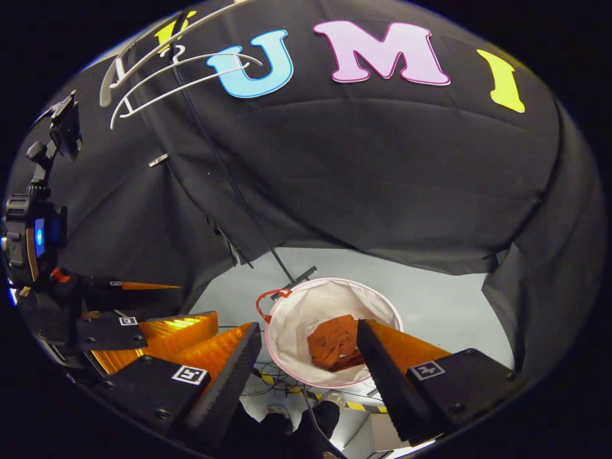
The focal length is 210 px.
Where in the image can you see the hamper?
(303,319)

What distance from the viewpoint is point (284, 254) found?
4.089 ft

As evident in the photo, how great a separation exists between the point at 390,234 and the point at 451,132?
0.585 metres

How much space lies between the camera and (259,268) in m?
1.233

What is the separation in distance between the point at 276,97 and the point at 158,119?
2.025ft

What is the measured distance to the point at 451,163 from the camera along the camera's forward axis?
0.521m

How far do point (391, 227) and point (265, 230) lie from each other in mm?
686

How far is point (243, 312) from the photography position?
106.1cm

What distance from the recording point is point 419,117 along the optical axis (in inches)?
17.85

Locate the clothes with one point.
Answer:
(331, 347)

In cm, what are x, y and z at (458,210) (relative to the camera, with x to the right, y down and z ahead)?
(60.7, -9.0, 64.2)

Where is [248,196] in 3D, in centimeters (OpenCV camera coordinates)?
(-28.6, -19.2, 98.3)

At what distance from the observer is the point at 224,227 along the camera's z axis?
3.750ft

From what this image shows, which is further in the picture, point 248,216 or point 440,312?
point 248,216

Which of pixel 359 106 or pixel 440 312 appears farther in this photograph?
pixel 440 312

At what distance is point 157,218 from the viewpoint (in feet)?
2.760

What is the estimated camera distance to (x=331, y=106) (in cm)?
53.2

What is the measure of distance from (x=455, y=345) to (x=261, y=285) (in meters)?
1.114

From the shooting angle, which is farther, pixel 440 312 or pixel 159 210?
pixel 159 210
